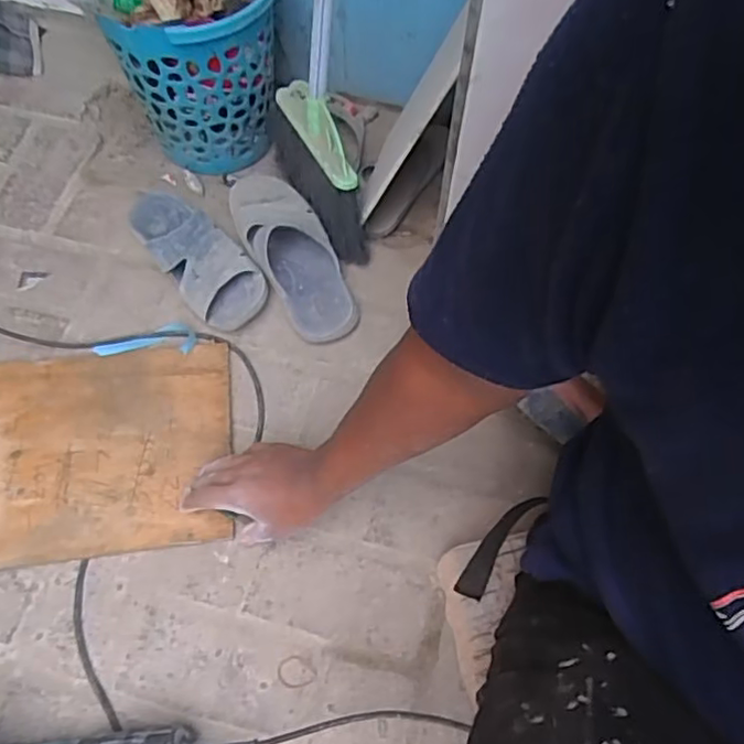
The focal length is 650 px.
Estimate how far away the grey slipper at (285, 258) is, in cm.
86.8
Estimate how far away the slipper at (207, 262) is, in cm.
88.6
